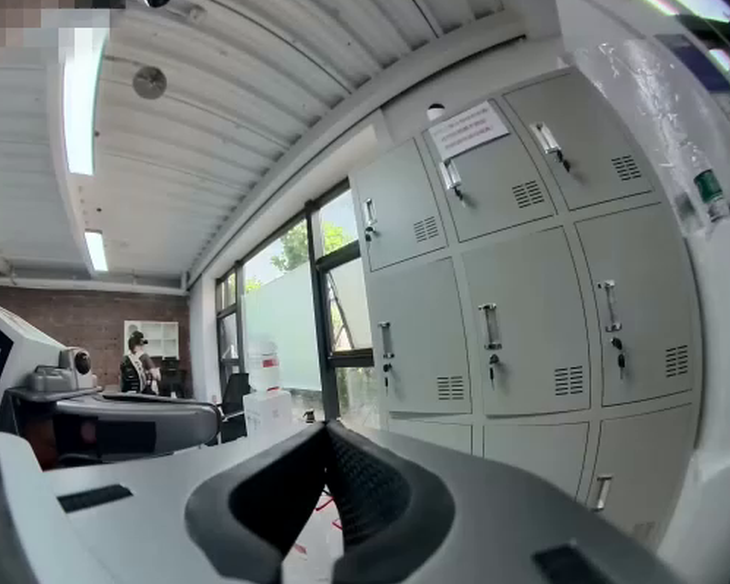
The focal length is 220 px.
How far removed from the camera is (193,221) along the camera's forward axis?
91.22 inches

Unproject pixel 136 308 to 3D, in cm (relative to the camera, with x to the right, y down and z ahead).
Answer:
(-411.3, 19.9, 275.9)

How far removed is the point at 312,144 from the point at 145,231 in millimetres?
2603

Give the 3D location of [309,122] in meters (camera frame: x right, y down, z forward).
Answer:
(-0.409, -1.421, 1.577)

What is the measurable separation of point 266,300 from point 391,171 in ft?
7.09

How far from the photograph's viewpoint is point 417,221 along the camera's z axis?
0.67 metres

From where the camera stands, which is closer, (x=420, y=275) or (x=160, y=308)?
(x=420, y=275)

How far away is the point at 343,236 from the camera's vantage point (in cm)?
190.1

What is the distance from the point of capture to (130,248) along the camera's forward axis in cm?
224.5

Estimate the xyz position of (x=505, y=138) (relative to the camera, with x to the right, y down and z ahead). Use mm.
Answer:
(405, -433, 529)

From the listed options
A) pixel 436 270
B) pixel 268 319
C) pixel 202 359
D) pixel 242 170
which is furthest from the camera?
pixel 202 359

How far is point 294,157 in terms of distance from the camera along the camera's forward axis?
1703 mm

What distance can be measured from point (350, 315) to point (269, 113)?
5.760ft

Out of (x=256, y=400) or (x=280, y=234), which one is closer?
(x=256, y=400)

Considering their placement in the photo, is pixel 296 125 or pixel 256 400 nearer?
pixel 256 400

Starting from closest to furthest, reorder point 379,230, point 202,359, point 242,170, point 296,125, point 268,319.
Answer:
point 379,230
point 296,125
point 242,170
point 268,319
point 202,359

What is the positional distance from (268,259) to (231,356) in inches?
64.64

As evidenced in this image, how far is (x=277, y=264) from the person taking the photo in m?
2.44

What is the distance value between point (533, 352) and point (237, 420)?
87.19 inches

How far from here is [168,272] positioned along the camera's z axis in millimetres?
3313

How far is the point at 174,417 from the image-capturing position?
0.09 metres

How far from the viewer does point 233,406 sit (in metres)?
1.78

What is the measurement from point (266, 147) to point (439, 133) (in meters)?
1.72
